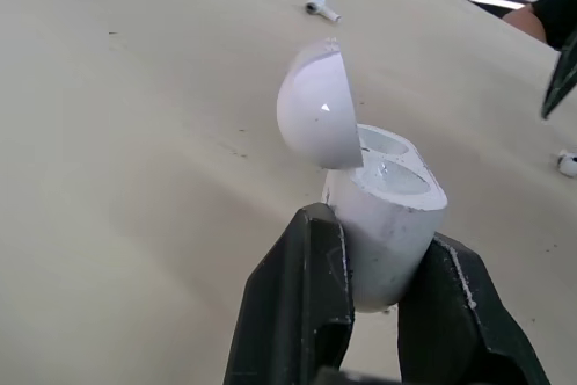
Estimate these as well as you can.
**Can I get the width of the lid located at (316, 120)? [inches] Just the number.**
0.5

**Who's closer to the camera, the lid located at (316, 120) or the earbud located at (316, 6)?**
lid

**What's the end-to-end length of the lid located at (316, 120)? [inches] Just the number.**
0.8

